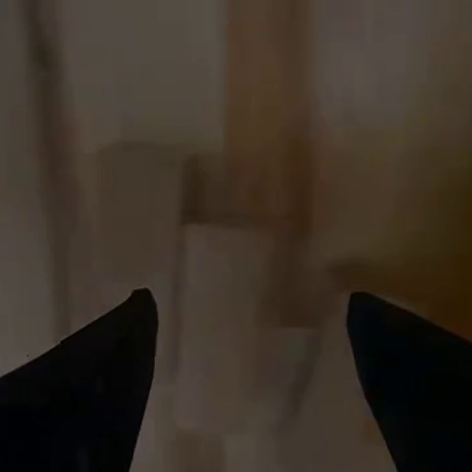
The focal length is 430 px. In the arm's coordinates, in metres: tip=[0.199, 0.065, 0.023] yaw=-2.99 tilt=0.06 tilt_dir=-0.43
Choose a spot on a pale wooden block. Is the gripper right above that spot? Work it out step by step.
Pale wooden block: pixel (227, 253)
Going straight down, the gripper lands at: (256, 268)
Gap right in the picture ≈ -0.009 m
Gap up in the picture ≈ 0.005 m
Picture right, in the arm's axes = (cos(yaw), sin(yaw)) = (cos(-2.99), sin(-2.99)) = (-0.989, -0.151)
Picture up, in the arm's axes = (-sin(yaw), cos(yaw)) = (0.151, -0.989)
Move = gap right × picture right + gap up × picture up = -0.009 × (-0.989, -0.151) + 0.005 × (0.151, -0.989) = (0.010, -0.004) m
Target = tip + move = (0.199, 0.065) + (0.010, -0.004) = (0.209, 0.061) m
Distance to move = √(0.010² + (-0.004)²) = 0.011 m
Lined up (within 0.02 m)? 0.011 < 0.02, so yes
